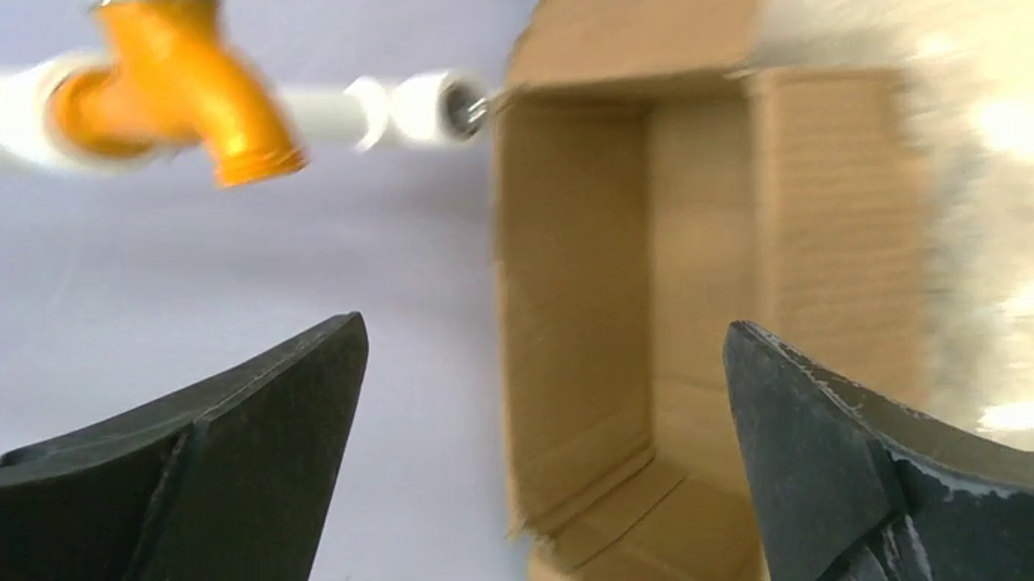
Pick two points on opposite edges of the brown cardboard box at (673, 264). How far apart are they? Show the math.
Actual span ≈ 18.7 cm
Edge pixels: (500, 271), (921, 256)
Apparent span = √((921 - 500)² + (271 - 256)²) = 421 px
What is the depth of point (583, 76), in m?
0.276
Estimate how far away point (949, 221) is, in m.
0.314
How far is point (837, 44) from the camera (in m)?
0.336
